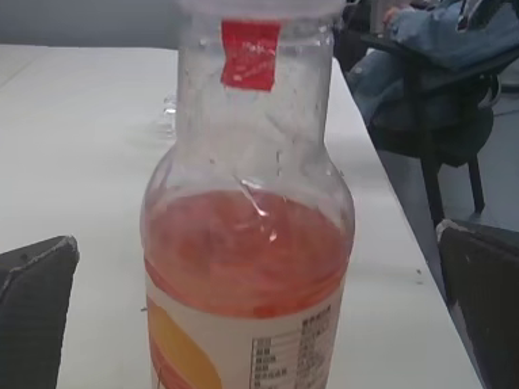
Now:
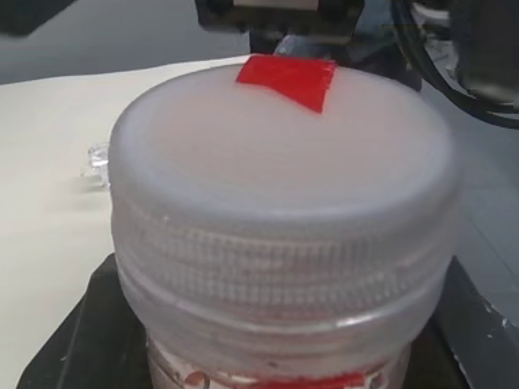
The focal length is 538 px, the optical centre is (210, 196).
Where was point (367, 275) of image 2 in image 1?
out of view
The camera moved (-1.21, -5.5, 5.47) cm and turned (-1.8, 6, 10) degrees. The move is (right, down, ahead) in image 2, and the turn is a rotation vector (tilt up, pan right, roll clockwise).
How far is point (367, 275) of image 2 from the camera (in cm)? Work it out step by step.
Same point in image 1: out of view, so can't triangulate
Depth by eye ≈ 5.2 cm
